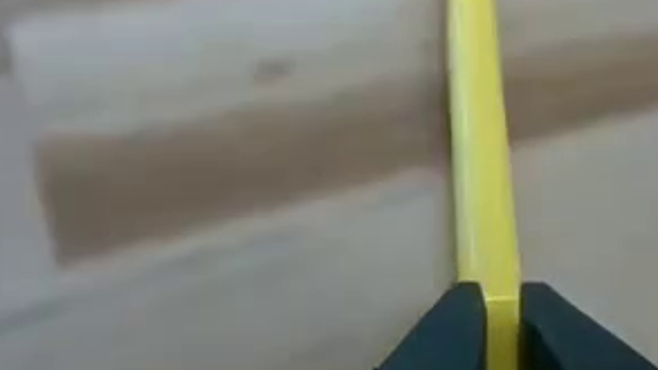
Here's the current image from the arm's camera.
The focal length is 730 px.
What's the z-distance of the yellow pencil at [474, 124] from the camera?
0.117 m
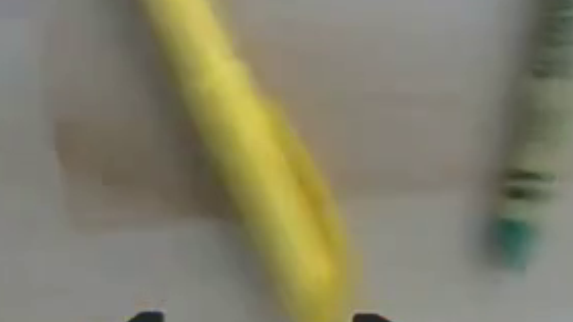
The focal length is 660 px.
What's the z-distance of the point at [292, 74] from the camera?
0.137 m
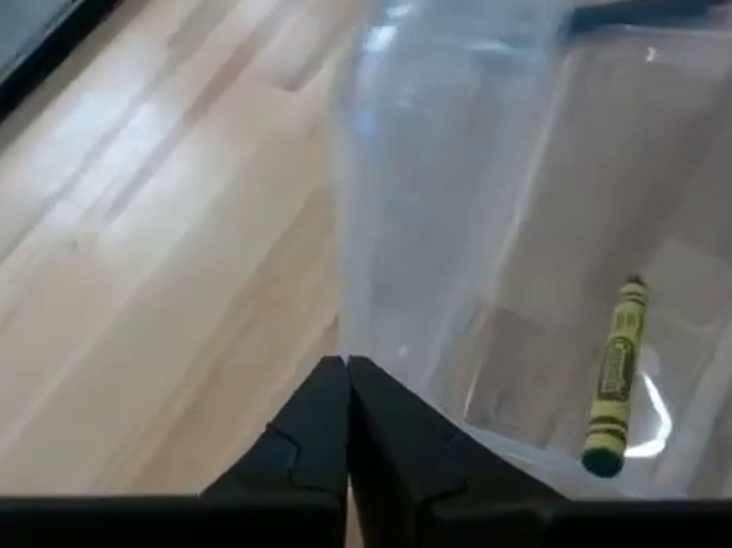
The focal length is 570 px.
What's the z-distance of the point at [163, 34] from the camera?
0.345 m
